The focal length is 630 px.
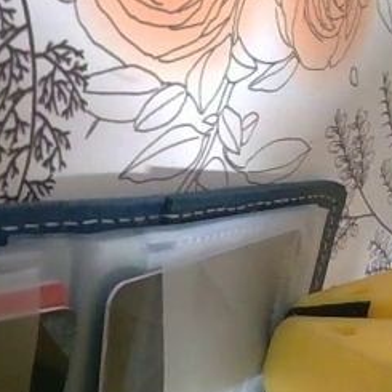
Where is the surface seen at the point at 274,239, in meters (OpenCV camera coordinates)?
(0.014, 0.008, 0.120)

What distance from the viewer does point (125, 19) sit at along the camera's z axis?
84 mm

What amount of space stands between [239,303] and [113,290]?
35mm

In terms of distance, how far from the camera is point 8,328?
0.072m

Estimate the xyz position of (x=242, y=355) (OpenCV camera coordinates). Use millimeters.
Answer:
(9, 31, 119)

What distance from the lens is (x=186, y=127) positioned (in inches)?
3.90

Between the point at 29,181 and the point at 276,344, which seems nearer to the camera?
the point at 29,181

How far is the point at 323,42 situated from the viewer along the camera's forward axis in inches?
4.81

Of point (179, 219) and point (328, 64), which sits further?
point (328, 64)

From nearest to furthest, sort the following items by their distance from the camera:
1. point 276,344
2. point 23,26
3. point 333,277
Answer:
point 23,26, point 276,344, point 333,277

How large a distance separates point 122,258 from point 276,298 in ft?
0.159

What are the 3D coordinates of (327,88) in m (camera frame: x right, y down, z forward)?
(0.025, -0.021, 0.128)

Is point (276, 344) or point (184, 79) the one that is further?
point (276, 344)

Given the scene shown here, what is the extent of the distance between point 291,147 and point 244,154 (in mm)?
15

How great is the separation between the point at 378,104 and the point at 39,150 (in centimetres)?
9.1

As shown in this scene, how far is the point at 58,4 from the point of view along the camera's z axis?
0.076 m

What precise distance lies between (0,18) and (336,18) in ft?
0.238

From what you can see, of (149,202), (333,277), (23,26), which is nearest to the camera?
(23,26)

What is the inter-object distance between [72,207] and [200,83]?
0.097ft

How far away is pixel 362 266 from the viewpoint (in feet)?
0.539

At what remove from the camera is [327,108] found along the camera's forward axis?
0.130 m

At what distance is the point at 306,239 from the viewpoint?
5.24 inches

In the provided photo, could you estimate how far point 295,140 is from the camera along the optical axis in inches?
4.87
